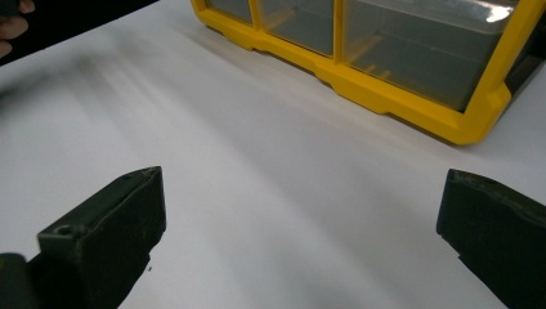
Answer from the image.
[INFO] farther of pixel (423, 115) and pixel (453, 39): Pixel (423, 115)
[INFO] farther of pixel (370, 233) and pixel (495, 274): Pixel (370, 233)
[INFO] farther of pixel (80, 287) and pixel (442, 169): Pixel (442, 169)
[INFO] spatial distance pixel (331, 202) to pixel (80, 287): 169 millimetres
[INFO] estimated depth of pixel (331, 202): 203 millimetres
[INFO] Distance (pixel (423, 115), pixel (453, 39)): 56 millimetres
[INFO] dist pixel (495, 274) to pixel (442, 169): 154 millimetres
